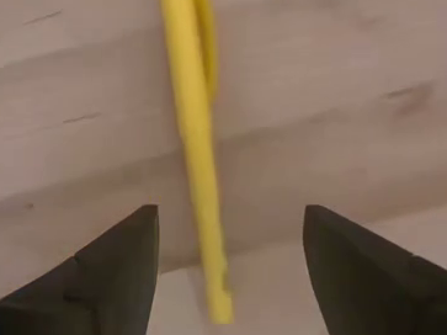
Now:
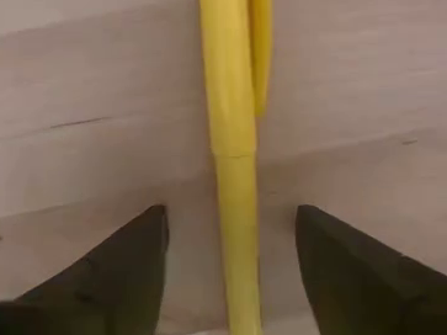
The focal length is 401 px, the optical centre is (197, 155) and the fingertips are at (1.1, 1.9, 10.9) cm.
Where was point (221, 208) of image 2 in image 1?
[190, 176]
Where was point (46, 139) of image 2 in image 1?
[58, 131]
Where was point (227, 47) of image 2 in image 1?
[184, 59]
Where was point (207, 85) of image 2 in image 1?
[173, 85]
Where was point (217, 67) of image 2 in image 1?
[178, 73]
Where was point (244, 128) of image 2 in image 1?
[202, 118]
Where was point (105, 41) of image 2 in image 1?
[97, 60]
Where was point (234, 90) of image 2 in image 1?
[192, 87]
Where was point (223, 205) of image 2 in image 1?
[191, 173]
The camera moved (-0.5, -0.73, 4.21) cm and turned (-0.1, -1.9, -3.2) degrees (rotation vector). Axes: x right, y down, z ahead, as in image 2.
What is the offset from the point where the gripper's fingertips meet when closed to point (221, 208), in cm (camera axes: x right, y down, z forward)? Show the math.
Match in image 1: (190, 176)
Lens distortion: small
Without the rotation = (190, 176) rotated by (0.1, 1.9, 3.2) degrees = (202, 175)
Shift in y = 175 - 208 = -33 px
Pixels from centre = 175 - 155 = 20 px
Depth = (focal length · move down - pixels from centre · move ahead) / shift = (401 · (-0.73) - 20 · 4.21) / (-33) = (-292.73 - 84.2) / (-33) = -376.93 / (-33) = 11.4 cm
Right of the camera = (x - centre x) · depth / focal length = (221 - 197) · 11.4 / 401 = 0.7 cm
Down from the camera = (y - centre y) · depth / focal length = (208 - 155) · 11.4 / 401 = 1.5 cm
From the fingertips = (right, down, depth) - fingertips = (0.7, 1.5, 11.4) - (1.1, 1.9, 10.9) = (-0.4, -0.4, 0.5) cm
Between the fingers? maybe
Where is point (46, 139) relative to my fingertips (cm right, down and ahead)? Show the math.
Match in image 1: (58, 131)
Lens distortion: small
Without the rotation = (58, 131) rotated by (0.1, 1.9, 3.2) degrees = (74, 123)
Shift in x = 74 - 46 = 28 px
Pixels from centre = 74 - 197 = -123 px
Depth = (focal length · move right - pixels from centre · move ahead) / shift = (401 · (-0.5) - (-123) · 4.21) / 28 = (-200.5 - (-517.83)) / 28 = 317.33 / 28 = 11.3 cm
Right of the camera = (x - centre x) · depth / focal length = (46 - 197) · 11.3 / 401 = -4.3 cm
Down from the camera = (y - centre y) · depth / focal length = (139 - 155) · 11.3 / 401 = -0.5 cm
From the fingertips = (right, down, depth) - fingertips = (-4.3, -0.5, 11.3) - (1.1, 1.9, 10.9) = (-5.4, -2.4, 0.4) cm
Between the fingers? no
